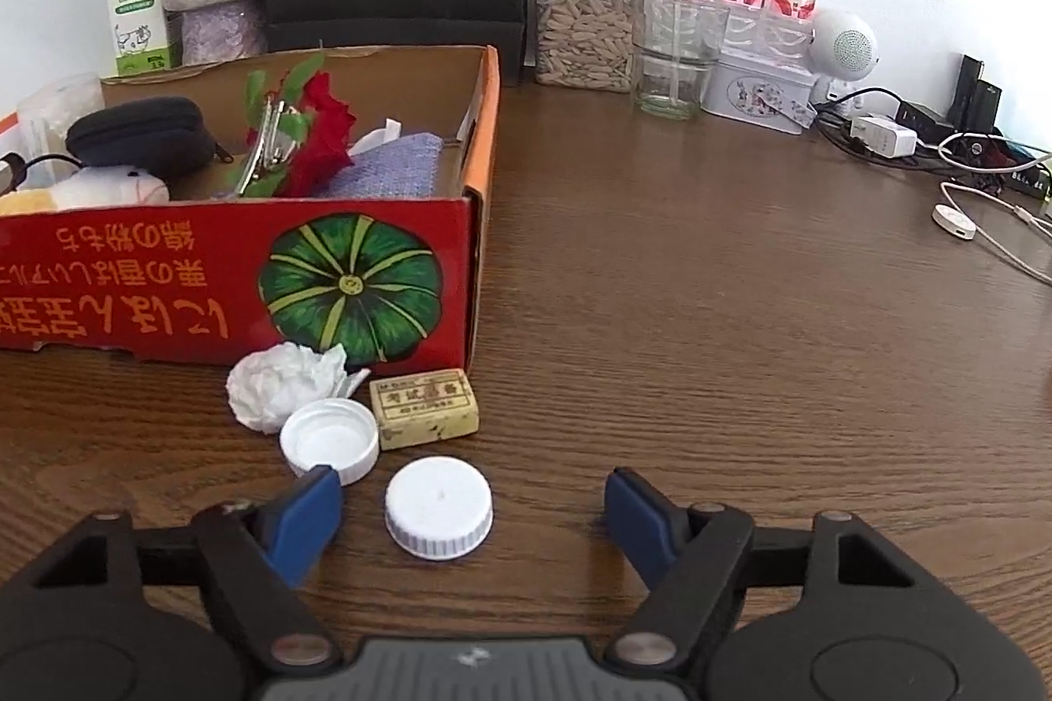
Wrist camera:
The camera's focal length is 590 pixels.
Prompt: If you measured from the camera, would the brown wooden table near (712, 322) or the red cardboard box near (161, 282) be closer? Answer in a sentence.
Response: That's the red cardboard box.

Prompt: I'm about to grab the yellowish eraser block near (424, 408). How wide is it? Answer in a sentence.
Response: It's about 32 mm across.

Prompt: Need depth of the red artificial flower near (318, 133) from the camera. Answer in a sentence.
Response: It's about 212 mm away.

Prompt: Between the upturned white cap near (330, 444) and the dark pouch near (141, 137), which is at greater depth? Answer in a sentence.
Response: I think the dark pouch.

